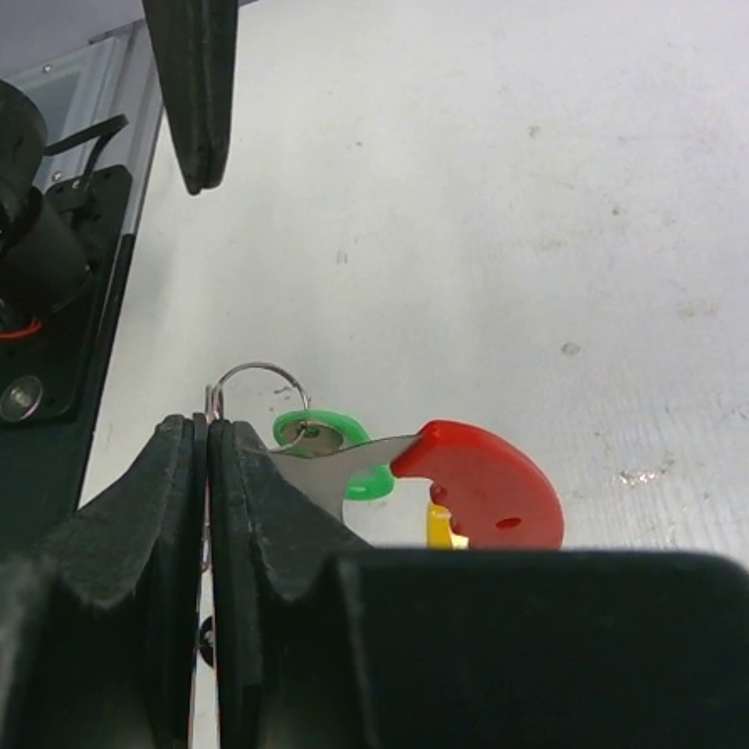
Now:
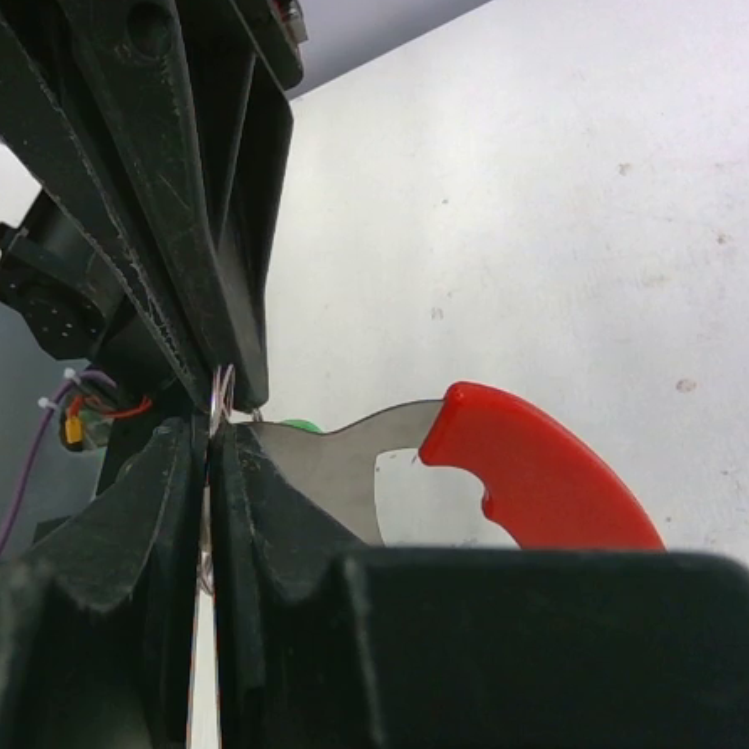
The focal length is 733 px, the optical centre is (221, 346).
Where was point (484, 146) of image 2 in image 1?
[402, 92]
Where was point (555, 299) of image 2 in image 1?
[457, 254]
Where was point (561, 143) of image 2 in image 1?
[477, 98]
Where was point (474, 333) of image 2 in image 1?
[377, 281]
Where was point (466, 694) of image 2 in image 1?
on the gripper
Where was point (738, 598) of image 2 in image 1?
on the gripper
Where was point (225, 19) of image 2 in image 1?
moved
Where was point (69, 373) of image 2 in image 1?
out of view
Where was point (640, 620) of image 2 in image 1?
on the gripper
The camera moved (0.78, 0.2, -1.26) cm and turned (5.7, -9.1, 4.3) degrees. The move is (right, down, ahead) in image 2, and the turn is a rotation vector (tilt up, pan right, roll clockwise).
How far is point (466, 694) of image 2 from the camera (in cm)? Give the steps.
Match in image 1: it moves with the camera, so can't triangulate
Estimated depth ≈ 3.0 cm
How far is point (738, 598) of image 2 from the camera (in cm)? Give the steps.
Match in image 1: it moves with the camera, so can't triangulate
Estimated depth ≈ 3.2 cm
